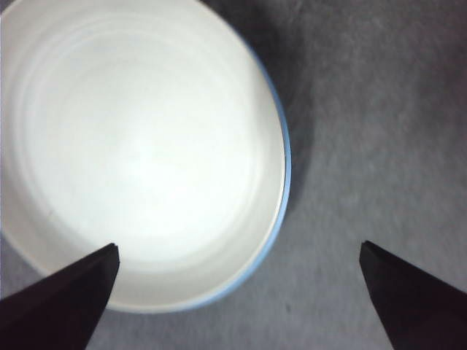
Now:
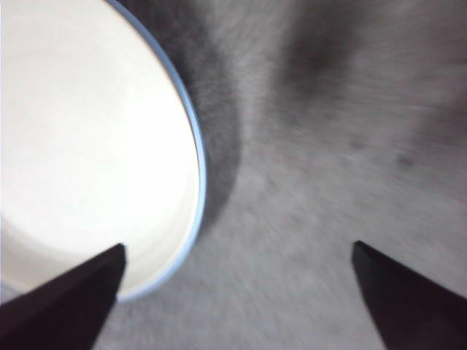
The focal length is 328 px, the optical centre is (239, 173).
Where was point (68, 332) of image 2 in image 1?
on the gripper
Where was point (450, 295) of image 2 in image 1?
on the gripper
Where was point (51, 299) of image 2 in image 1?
on the gripper
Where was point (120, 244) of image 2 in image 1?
on the gripper
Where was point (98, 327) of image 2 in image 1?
on the gripper
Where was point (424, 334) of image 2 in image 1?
on the gripper
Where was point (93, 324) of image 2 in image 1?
on the gripper
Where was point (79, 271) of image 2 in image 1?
on the gripper
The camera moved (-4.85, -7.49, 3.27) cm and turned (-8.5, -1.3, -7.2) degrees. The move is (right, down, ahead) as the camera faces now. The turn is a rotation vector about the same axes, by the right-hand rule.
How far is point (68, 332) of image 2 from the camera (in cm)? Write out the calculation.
Same point in image 1: it moves with the camera, so can't triangulate
Depth ~ 8.9 cm
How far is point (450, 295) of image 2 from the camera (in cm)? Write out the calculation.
Same point in image 1: it moves with the camera, so can't triangulate
Depth ~ 8.2 cm
